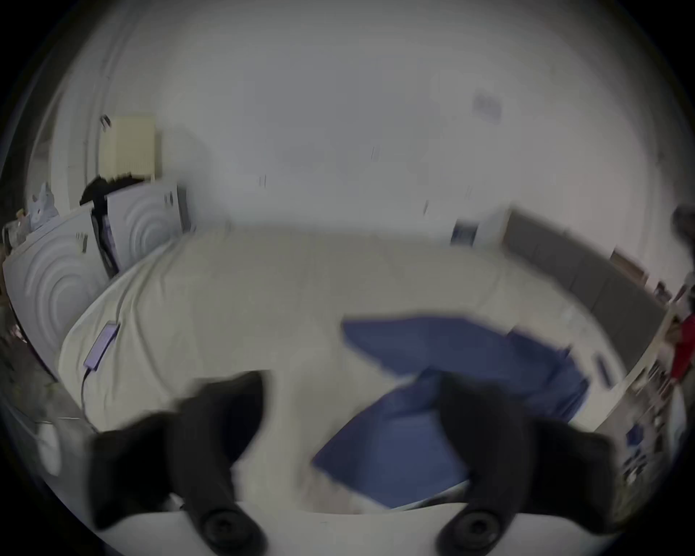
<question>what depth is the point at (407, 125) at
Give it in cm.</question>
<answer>About 84.7 cm</answer>
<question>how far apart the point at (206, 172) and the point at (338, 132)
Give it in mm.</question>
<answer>About 829 mm</answer>
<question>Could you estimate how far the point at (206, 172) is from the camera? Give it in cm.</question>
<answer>About 96.2 cm</answer>
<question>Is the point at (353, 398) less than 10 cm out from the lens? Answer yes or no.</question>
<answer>No</answer>
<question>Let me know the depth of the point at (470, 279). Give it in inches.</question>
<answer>About 23.6 in</answer>
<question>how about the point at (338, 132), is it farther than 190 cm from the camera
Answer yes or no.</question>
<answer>No</answer>
